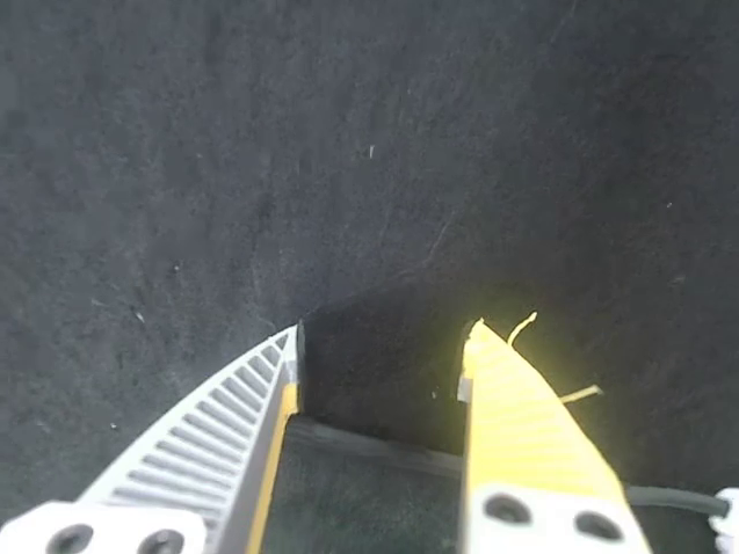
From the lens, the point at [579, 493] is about 76 mm away.
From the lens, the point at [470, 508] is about 73 mm away.
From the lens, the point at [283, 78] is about 110 mm away.
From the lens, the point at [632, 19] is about 115 mm away.
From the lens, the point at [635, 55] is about 117 mm away.
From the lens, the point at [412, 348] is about 125 mm away.
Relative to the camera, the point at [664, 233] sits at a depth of 126 mm.
